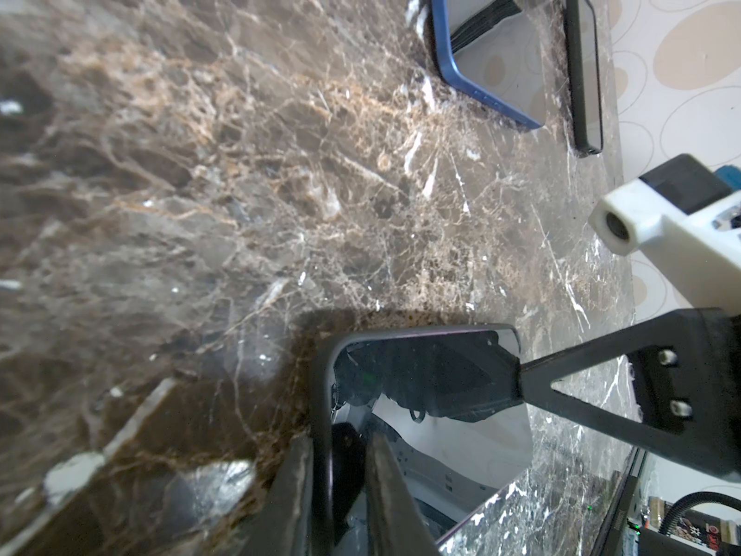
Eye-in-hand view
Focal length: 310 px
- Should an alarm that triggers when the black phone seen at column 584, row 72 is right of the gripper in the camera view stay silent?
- no
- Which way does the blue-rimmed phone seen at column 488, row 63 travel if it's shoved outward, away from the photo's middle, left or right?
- right
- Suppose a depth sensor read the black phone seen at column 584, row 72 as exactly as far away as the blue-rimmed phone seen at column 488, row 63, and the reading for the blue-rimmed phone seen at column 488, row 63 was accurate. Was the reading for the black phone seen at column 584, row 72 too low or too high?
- too low
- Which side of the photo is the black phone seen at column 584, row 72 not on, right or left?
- left
